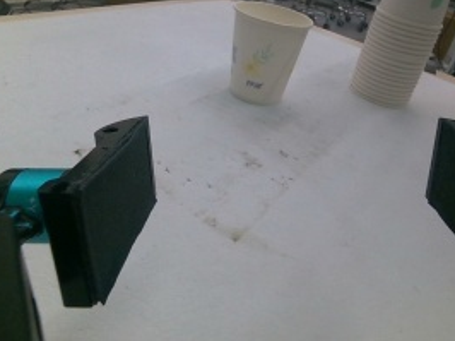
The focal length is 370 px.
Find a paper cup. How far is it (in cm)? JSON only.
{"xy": [272, 28], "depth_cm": 31.0}
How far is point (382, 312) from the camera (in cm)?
18.6
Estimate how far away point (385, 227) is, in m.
0.244
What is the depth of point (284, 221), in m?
0.227
